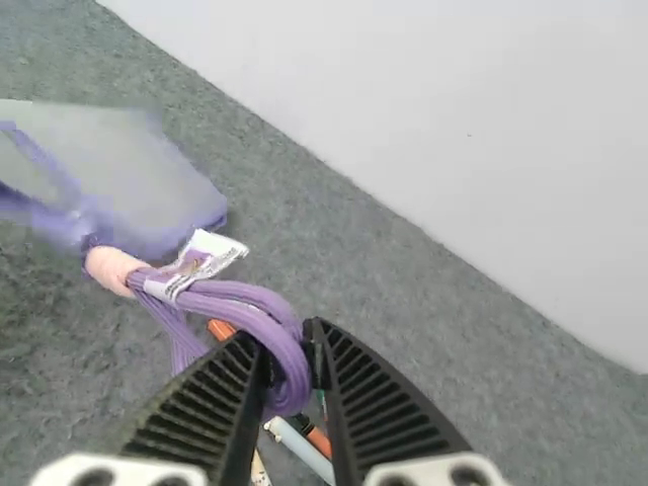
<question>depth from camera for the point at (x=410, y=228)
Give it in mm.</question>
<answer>553mm</answer>
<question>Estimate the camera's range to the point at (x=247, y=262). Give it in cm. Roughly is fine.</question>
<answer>41cm</answer>
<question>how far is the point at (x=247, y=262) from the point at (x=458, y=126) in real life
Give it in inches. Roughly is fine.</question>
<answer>10in</answer>
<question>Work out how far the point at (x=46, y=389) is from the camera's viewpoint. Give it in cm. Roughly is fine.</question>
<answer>29cm</answer>
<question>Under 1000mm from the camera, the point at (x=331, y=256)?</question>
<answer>Yep</answer>
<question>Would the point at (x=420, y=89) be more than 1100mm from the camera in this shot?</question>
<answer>Nope</answer>
